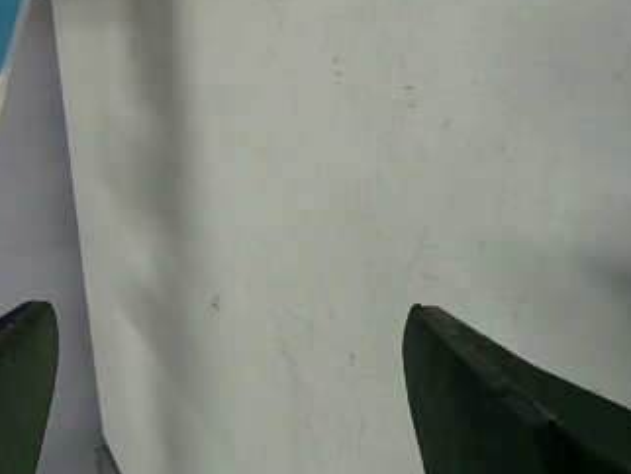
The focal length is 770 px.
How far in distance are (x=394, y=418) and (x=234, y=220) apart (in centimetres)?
13.0

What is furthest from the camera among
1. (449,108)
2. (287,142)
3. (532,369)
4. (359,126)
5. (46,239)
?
(46,239)

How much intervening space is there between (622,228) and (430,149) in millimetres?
60

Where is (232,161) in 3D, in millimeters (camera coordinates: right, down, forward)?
(-36, -32, 329)

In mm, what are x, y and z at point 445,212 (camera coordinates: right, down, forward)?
(32, -6, 198)

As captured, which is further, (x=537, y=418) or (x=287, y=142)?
(x=287, y=142)

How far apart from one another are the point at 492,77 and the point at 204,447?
32.9 cm

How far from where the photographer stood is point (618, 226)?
0.496ft

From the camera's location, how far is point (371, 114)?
0.222 m

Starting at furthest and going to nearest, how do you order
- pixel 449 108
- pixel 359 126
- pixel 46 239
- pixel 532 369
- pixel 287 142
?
pixel 46 239
pixel 287 142
pixel 359 126
pixel 449 108
pixel 532 369

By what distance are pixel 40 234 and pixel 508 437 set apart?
73.9 centimetres

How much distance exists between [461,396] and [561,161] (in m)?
0.068

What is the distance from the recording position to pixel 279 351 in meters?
0.315

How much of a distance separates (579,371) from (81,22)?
1.650 ft

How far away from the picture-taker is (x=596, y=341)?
0.161 metres

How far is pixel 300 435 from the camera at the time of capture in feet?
1.018

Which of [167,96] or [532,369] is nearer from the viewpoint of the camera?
[532,369]

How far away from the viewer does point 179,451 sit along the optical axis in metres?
0.503

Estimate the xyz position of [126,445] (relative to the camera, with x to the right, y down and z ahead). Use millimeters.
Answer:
(-173, 190, 697)

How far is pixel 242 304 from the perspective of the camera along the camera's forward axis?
0.348 meters

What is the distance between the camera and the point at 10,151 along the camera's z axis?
73.5cm

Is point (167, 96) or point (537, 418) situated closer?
point (537, 418)

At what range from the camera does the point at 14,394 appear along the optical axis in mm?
117
